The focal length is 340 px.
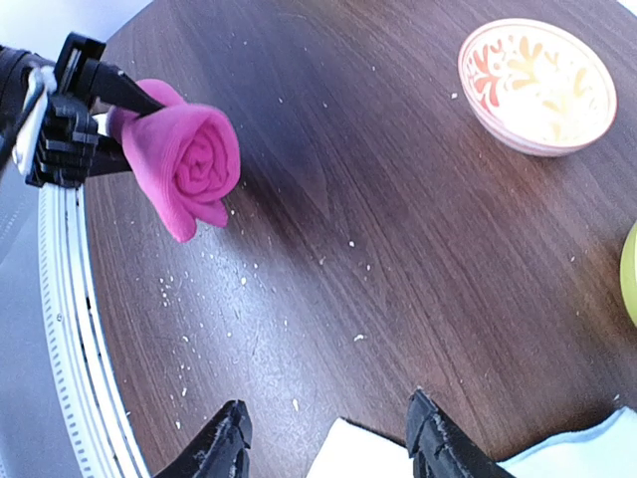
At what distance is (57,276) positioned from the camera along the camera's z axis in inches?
13.71

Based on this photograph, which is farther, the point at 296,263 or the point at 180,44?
the point at 180,44

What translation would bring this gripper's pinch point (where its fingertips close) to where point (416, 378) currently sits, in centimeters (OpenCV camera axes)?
(6.0, 3.9, 11.3)

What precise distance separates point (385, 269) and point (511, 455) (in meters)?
0.161

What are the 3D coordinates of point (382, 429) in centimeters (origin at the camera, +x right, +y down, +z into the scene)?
(4.0, 13.0, 20.1)

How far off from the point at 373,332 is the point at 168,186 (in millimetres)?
159

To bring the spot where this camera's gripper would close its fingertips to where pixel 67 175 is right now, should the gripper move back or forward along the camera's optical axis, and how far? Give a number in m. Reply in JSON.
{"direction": "forward", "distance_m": 0.022}

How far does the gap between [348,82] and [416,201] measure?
0.436ft

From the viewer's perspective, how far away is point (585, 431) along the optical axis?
5.54 inches

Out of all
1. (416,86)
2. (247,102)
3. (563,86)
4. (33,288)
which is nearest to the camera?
(563,86)

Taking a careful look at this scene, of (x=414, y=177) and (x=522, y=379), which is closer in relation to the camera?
(x=522, y=379)

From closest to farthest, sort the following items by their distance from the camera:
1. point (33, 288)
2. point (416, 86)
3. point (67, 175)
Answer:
1. point (67, 175)
2. point (416, 86)
3. point (33, 288)

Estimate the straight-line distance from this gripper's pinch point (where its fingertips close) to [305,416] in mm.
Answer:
147

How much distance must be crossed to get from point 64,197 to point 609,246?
62.7 cm

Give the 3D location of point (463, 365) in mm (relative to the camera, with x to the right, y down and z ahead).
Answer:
(92, 84, 198)

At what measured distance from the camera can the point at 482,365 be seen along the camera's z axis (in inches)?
7.63

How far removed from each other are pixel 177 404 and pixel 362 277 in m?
0.195

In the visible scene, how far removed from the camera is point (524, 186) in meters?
0.216

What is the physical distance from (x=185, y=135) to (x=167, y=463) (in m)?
0.279

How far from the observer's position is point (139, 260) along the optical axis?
30.6 cm

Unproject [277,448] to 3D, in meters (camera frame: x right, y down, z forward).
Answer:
(-0.034, 0.158, 0.217)

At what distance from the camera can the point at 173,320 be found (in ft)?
0.898

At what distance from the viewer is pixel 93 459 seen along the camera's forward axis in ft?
0.849

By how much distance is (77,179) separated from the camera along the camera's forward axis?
0.118 meters

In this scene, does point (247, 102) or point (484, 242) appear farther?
point (247, 102)

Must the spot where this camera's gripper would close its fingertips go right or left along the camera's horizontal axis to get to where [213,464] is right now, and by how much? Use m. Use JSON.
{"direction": "left", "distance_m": 0.028}

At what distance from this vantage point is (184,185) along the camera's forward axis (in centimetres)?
18.1
